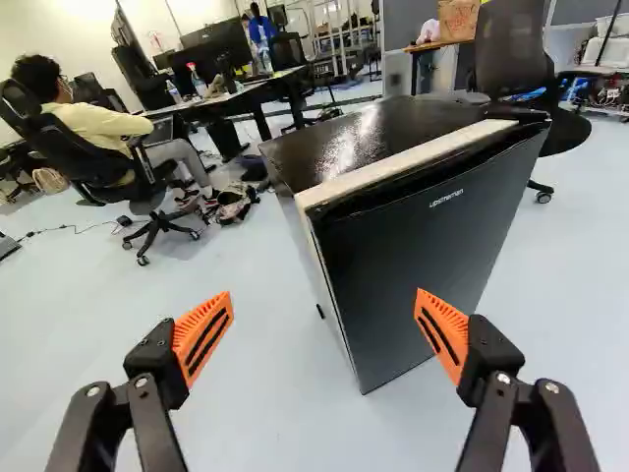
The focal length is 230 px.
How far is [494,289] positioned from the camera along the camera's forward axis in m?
1.037

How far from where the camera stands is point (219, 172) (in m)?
2.907

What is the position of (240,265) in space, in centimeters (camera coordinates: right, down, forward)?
(-53.9, 13.1, 151.1)

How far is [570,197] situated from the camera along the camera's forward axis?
1368 mm

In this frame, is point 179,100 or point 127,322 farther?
point 179,100

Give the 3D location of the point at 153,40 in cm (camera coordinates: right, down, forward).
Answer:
(-365.9, -440.4, 488.6)

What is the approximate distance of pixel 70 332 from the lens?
1389 millimetres

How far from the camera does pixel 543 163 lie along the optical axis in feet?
5.495

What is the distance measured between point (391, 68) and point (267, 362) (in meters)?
3.622

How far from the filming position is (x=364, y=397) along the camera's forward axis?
0.837m

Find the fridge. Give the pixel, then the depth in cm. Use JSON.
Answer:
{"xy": [437, 237], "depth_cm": 45.5}

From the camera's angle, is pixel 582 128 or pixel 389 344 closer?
pixel 389 344

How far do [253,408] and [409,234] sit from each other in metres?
0.896

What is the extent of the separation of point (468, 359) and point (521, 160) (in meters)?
0.479

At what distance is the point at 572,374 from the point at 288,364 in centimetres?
100.9

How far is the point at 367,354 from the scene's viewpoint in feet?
2.116

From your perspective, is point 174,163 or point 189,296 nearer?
point 189,296

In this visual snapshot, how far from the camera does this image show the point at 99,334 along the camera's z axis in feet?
4.357
